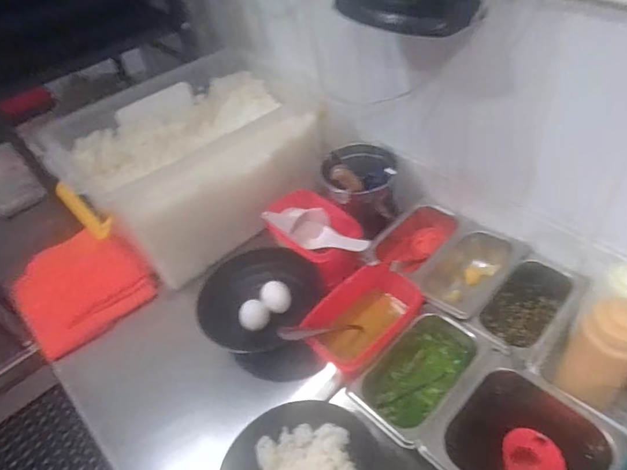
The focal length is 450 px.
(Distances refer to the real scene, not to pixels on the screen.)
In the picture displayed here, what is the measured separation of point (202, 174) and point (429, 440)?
0.50 meters

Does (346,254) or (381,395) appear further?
(346,254)

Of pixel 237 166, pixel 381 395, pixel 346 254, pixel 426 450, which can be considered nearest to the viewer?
pixel 426 450

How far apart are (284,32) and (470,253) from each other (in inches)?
19.59

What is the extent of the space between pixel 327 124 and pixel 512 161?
346mm

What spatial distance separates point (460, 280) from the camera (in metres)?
0.70

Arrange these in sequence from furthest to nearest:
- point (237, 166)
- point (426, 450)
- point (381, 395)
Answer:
point (237, 166) > point (381, 395) > point (426, 450)

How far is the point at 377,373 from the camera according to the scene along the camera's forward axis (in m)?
0.58

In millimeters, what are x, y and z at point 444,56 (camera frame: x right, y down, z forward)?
(179, -243, 600)

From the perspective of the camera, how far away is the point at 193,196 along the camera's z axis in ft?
2.40

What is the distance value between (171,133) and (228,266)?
0.31 m

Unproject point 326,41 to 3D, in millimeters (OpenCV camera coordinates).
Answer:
(23, -319, 743)

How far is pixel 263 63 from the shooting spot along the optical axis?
898 mm

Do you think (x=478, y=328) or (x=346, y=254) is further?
(x=346, y=254)

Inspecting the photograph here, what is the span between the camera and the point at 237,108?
0.88 m

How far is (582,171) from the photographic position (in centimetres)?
52.8

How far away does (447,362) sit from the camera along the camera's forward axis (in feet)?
1.94

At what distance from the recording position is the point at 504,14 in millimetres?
492

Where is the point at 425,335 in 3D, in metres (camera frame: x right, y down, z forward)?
(0.155, 0.139, 0.614)

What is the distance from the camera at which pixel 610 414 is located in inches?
21.44

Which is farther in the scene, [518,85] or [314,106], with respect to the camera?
[314,106]

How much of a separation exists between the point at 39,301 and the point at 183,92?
0.46m

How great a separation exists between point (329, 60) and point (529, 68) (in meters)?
0.35
